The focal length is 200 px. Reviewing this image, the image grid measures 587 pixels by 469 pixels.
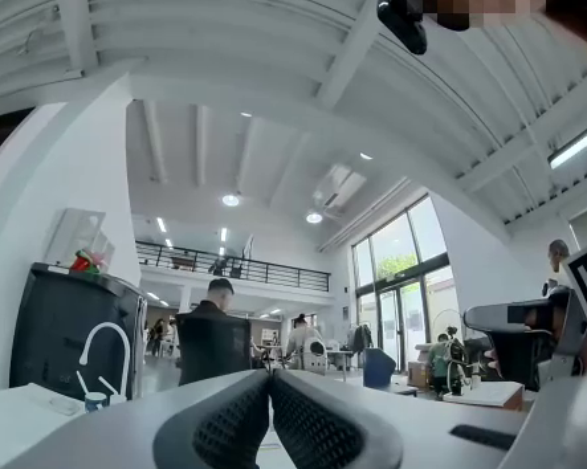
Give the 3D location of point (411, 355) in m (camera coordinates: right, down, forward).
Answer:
(3.223, 3.033, 4.393)

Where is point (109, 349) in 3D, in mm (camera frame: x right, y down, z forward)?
(-867, 513, 615)

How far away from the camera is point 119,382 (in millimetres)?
631

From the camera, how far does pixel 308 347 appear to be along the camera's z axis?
6.933 ft

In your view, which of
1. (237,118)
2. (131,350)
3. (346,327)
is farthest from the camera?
(346,327)

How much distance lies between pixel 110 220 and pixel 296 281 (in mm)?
6270

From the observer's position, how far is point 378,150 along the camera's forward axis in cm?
175.9

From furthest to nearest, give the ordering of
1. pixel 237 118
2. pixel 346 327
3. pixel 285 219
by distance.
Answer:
pixel 285 219 > pixel 346 327 > pixel 237 118

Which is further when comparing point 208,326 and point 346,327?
point 346,327

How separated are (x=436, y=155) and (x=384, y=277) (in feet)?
15.22

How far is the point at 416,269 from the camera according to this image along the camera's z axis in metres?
5.07

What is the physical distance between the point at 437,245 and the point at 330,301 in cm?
423.7

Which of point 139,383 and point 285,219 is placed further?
point 285,219

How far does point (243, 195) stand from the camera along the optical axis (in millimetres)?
7706

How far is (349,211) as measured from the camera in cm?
721.0

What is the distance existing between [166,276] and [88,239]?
483.1 cm

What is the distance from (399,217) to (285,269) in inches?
172.43

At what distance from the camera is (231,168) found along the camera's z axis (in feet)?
22.47

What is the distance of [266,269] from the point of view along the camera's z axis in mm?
7305

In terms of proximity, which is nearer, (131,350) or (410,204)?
(131,350)

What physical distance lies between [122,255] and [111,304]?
299.1 cm

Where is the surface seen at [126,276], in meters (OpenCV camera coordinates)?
(-3.132, 0.681, 2.981)

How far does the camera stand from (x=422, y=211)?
5.45 metres
